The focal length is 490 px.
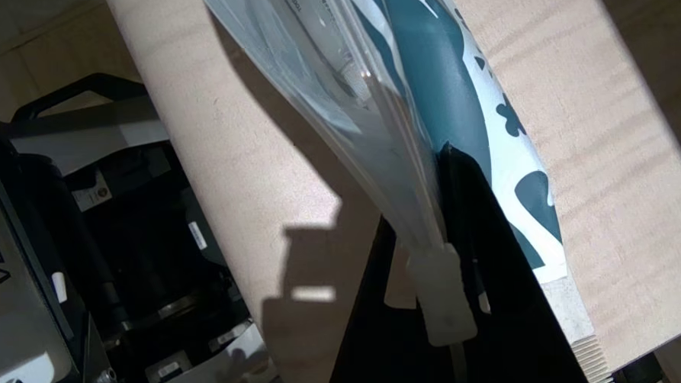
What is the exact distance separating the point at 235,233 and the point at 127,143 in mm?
604

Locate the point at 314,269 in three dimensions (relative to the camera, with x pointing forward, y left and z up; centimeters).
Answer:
(21.4, 1.0, -3.3)

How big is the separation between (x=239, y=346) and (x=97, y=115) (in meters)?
0.401

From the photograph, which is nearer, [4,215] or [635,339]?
[635,339]

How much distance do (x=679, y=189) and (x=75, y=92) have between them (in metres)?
0.836

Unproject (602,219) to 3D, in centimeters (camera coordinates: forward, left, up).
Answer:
(20.6, -11.6, -1.2)

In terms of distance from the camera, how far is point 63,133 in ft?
2.498

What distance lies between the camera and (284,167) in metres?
0.217

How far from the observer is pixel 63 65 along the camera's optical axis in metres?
1.064

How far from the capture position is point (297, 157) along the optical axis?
0.709ft

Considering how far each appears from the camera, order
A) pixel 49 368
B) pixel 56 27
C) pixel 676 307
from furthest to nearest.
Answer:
pixel 56 27
pixel 49 368
pixel 676 307

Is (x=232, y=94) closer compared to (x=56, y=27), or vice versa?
(x=232, y=94)

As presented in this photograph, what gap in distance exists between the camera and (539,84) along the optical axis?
0.694ft

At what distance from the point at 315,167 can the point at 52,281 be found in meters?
0.231

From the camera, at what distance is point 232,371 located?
72.3 centimetres

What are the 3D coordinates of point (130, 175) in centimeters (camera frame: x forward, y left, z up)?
(79.4, 32.0, 2.6)

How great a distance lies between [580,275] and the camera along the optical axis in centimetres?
20.5

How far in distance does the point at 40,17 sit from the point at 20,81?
0.139m

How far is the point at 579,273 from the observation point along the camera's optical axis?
0.205 metres

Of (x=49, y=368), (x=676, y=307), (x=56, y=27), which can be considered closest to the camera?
(x=676, y=307)

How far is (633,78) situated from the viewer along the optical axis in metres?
0.209

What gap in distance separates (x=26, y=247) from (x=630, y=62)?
0.374 m

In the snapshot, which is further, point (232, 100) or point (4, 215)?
point (4, 215)
